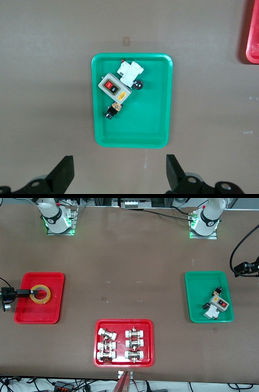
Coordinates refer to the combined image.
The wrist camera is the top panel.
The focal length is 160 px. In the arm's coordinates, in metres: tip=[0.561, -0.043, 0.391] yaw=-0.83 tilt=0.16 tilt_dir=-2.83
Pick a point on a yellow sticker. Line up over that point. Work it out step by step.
Yellow sticker: at (121, 95)
Going straight down, the gripper lands at: (135, 90)
Gap right in the image ≈ -0.044 m
Gap up in the image ≈ -0.008 m
Image right, in the arm's axes = (cos(yaw), sin(yaw)) = (cos(-0.83), sin(-0.83)) = (0.675, -0.738)
Image up, in the arm's axes = (-sin(yaw), cos(yaw)) = (0.738, 0.675)
Move = gap right · image right + gap up · image up = -0.044 · (0.675, -0.738) + (-0.008) · (0.738, 0.675) = (-0.036, 0.027) m
New position = tip + move = (0.561, -0.043) + (-0.036, 0.027) = (0.525, -0.016) m
Distance to move = √((-0.036)² + 0.027²) = 0.045 m
Lined up to begin with (within 0.02 m)? 0.045 ≥ 0.02, so no
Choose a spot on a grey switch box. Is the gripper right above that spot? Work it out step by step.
Grey switch box: at (114, 88)
Going straight down, the gripper lands at: (135, 90)
Gap right in the image ≈ -0.063 m
Gap up in the image ≈ 0.017 m
Image right, in the arm's axes = (cos(yaw), sin(yaw)) = (cos(-0.83), sin(-0.83)) = (0.675, -0.738)
Image up, in the arm's axes = (-sin(yaw), cos(yaw)) = (0.738, 0.675)
Move = gap right · image right + gap up · image up = -0.063 · (0.675, -0.738) + 0.017 · (0.738, 0.675) = (-0.030, 0.058) m
New position = tip + move = (0.561, -0.043) + (-0.030, 0.058) = (0.531, 0.015) m
Distance to move = √((-0.030)² + 0.058²) = 0.065 m
Lined up (within 0.02 m)? 0.065 ≥ 0.02, so no
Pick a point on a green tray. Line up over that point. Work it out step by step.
Green tray: at (133, 133)
Going straight down, the gripper lands at: (135, 90)
Gap right in the image ≈ -0.008 m
Gap up in the image ≈ -0.162 m
Image right, in the arm's axes = (cos(yaw), sin(yaw)) = (cos(-0.83), sin(-0.83)) = (0.675, -0.738)
Image up, in the arm's axes = (-sin(yaw), cos(yaw)) = (0.738, 0.675)
Move = gap right · image right + gap up · image up = -0.008 · (0.675, -0.738) + (-0.162) · (0.738, 0.675) = (-0.125, -0.103) m
New position = tip + move = (0.561, -0.043) + (-0.125, -0.103) = (0.436, -0.146) m
Distance to move = √((-0.125)² + (-0.103)²) = 0.162 m
Lined up to begin with (within 0.02 m)? 0.162 ≥ 0.02, so no
